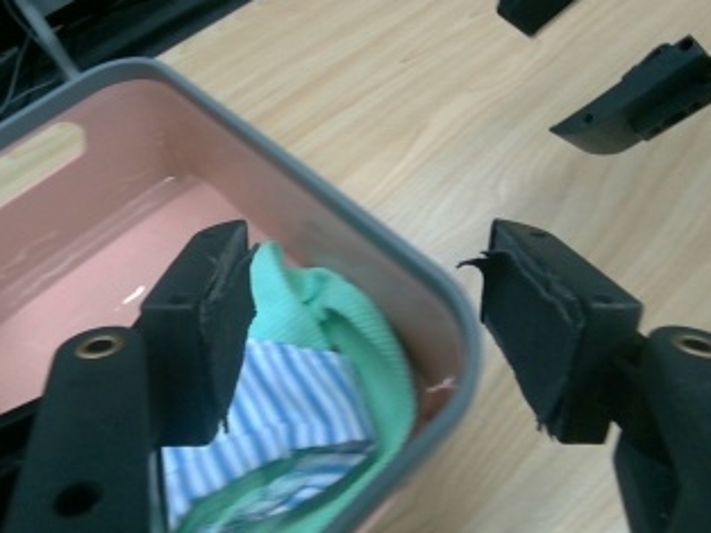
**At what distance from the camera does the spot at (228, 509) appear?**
Around 192 mm

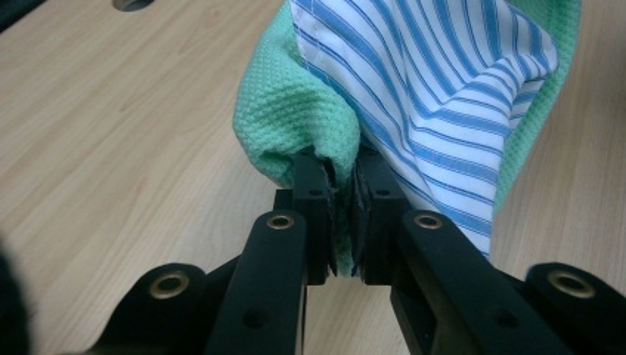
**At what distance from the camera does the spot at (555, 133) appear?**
Around 238 mm

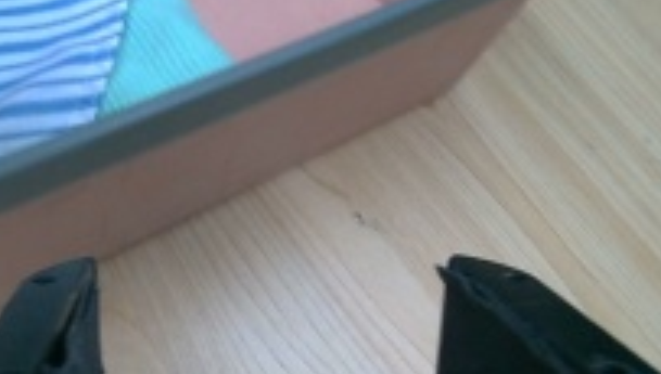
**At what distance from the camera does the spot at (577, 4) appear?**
Around 380 mm

